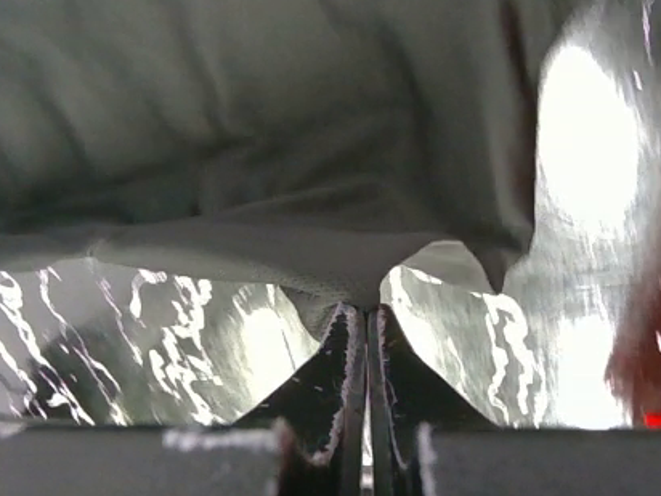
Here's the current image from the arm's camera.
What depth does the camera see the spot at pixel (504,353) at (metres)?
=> Maybe 0.332 metres.
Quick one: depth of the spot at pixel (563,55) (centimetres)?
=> Close to 23.8 centimetres.
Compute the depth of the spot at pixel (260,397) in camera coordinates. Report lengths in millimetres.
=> It's roughly 420 millimetres from the lens.
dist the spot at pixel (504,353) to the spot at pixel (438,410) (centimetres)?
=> It's about 26.3 centimetres.
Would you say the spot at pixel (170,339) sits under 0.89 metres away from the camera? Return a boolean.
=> true
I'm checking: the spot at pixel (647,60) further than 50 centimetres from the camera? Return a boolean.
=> false
